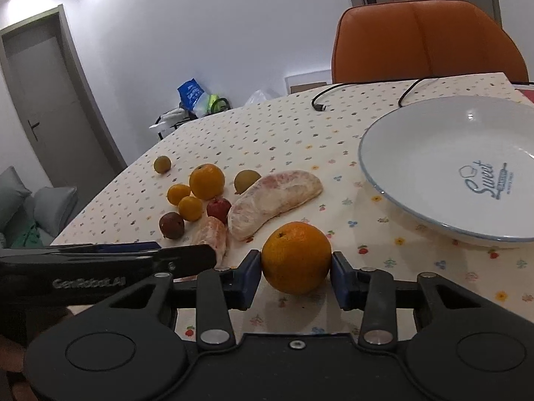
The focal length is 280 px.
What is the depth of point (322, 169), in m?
0.272
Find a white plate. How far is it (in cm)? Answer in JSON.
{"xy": [483, 168], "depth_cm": 20.3}
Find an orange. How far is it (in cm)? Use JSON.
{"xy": [296, 254], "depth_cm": 13.0}
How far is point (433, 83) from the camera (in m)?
0.401
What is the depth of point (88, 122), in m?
2.144
